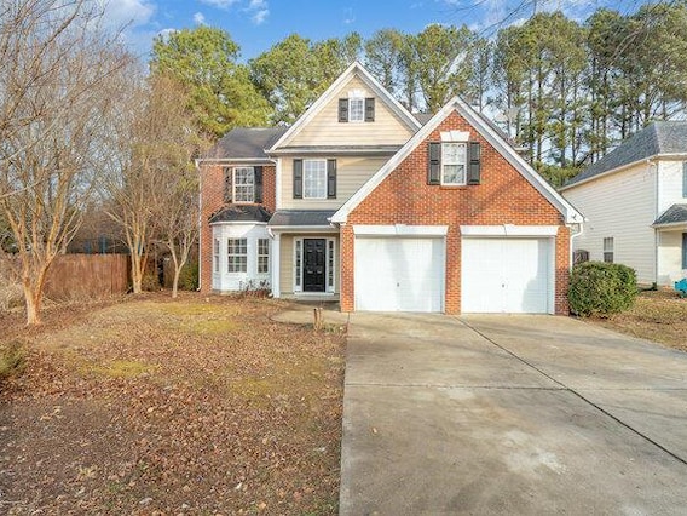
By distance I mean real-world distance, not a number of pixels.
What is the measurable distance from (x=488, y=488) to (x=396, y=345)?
15.5 ft

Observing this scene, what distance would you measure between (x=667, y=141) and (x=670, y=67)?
755cm

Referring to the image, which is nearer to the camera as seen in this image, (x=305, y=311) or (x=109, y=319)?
(x=109, y=319)

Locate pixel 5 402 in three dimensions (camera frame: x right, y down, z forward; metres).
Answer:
(-3.99, 1.71, 4.72)

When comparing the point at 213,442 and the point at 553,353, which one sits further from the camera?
the point at 553,353

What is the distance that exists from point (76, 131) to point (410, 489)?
8.32 metres

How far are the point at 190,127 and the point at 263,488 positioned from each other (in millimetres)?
15569

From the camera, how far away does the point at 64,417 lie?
438 cm

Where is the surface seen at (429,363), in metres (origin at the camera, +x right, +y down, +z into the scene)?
(1.43, 1.74, 6.59)

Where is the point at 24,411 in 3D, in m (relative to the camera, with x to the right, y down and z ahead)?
(-3.59, 1.72, 4.50)

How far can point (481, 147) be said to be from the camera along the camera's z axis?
1143cm

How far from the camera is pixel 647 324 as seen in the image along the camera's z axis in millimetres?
10436

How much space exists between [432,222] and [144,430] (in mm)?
9170

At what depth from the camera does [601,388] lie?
551 cm

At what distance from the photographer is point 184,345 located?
7.58 meters

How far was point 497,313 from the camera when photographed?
455 inches

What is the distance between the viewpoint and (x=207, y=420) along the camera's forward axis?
430 cm

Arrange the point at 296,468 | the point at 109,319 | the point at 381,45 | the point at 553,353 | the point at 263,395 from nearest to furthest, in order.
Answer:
1. the point at 296,468
2. the point at 263,395
3. the point at 553,353
4. the point at 109,319
5. the point at 381,45

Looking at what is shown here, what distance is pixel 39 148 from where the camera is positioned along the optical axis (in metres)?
7.29

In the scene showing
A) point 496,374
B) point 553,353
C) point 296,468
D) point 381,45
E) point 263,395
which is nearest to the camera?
point 296,468

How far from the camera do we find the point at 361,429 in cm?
411

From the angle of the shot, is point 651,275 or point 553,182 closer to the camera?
point 651,275

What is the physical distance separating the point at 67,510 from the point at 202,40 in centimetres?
2827
